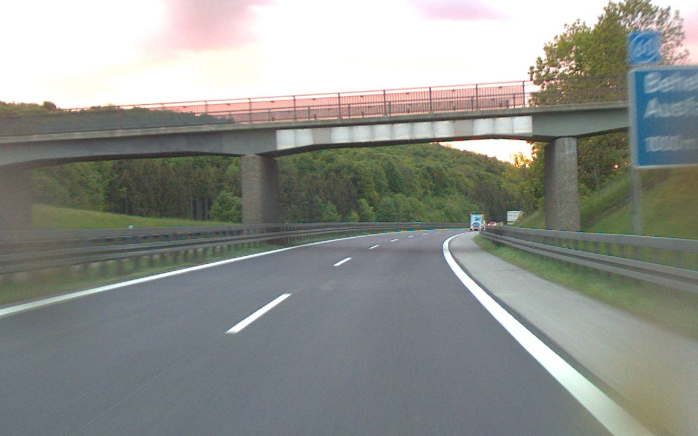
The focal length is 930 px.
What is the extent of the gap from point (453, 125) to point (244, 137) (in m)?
10.5

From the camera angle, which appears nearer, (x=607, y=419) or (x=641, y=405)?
(x=607, y=419)

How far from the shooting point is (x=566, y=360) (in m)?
10.2

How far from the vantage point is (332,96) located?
151ft

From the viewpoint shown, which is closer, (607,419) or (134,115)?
(607,419)

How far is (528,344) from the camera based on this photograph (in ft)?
37.9

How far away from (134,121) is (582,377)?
135ft

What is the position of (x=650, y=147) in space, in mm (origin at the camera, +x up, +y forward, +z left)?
(1392, 18829, -6200)

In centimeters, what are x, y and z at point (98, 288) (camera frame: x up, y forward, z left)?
(-140, 1963, 518)

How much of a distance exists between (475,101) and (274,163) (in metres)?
12.0

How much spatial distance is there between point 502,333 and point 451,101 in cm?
3298

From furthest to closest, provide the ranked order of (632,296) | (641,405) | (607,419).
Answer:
(632,296)
(641,405)
(607,419)

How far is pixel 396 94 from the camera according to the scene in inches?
1784

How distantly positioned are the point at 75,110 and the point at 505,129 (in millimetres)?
21750

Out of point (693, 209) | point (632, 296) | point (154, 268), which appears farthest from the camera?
point (693, 209)

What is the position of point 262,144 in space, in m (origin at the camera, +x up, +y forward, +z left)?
(3.52, 46.86, 4.31)

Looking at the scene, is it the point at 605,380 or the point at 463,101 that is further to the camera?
the point at 463,101

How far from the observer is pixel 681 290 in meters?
15.4

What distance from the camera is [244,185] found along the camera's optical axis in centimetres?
4666

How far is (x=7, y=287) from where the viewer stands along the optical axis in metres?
18.2

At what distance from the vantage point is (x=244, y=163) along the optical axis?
46.6m

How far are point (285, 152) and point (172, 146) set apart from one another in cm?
563

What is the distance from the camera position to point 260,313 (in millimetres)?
15042
